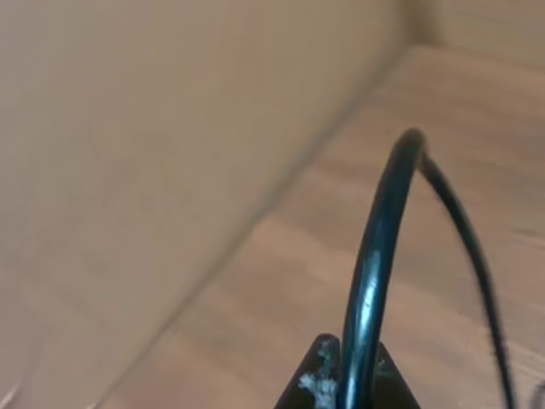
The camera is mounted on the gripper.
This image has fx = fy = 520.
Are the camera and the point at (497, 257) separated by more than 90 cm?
no

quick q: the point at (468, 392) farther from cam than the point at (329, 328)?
no

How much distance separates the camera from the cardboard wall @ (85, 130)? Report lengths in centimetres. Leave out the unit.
52.5

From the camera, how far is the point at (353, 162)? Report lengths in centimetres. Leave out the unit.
71.1

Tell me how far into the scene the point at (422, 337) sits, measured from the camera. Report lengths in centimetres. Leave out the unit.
52.5

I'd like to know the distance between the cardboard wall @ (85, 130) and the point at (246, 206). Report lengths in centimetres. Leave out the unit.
23.9

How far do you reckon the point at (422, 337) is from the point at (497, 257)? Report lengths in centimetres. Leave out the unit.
12.0

